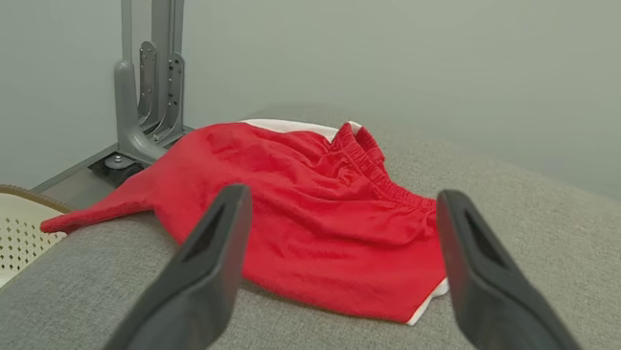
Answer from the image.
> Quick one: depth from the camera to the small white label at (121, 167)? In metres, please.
Can't see any small white label.
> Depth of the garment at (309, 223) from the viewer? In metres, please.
0.308 meters.
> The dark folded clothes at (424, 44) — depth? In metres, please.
Dark folded clothes not found.
